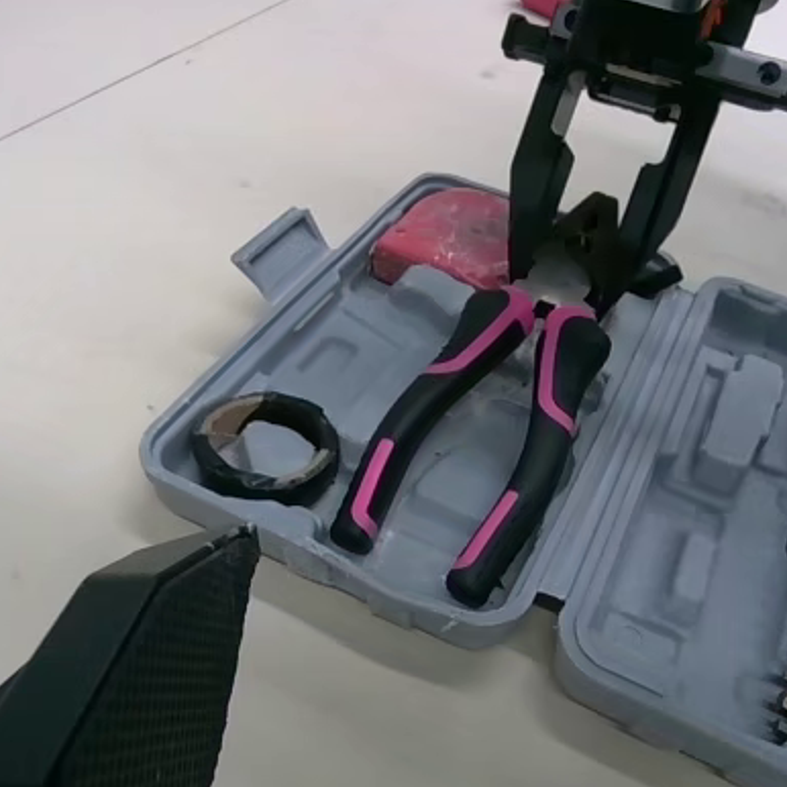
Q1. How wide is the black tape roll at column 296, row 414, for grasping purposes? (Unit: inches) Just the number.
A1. 1.7

